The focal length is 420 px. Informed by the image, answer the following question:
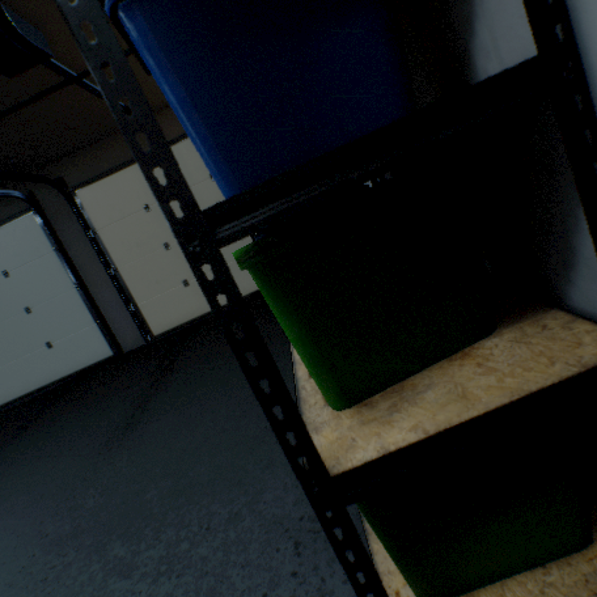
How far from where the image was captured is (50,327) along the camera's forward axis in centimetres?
534

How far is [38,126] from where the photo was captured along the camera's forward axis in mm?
3698

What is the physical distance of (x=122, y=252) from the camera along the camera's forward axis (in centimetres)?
517

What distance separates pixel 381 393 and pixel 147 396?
117 inches

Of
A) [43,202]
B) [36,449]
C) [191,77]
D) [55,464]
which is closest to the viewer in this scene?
[191,77]

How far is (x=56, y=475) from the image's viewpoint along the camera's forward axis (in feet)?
8.77

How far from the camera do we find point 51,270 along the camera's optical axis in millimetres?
5168

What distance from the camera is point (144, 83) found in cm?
383

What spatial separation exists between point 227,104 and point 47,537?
2264mm

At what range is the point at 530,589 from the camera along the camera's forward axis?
0.87m

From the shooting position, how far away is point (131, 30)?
2.17 feet

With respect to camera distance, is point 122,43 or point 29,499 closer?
point 29,499

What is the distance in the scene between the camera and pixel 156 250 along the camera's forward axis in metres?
5.19

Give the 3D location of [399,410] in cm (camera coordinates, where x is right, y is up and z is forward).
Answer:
(19, -21, 79)

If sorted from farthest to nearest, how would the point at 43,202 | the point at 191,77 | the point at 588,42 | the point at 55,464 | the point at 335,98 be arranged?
1. the point at 43,202
2. the point at 55,464
3. the point at 335,98
4. the point at 191,77
5. the point at 588,42

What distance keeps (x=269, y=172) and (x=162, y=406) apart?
2.66 m

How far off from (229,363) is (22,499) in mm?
1541

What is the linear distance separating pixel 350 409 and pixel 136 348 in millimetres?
5095

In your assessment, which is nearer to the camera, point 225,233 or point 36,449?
point 225,233

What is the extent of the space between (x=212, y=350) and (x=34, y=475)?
160 cm

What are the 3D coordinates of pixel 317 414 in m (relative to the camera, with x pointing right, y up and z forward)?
(0.04, -0.24, 0.90)

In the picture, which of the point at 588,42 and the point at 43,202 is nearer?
the point at 588,42

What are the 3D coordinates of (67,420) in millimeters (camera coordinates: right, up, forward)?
(-2067, -1086, 3716)
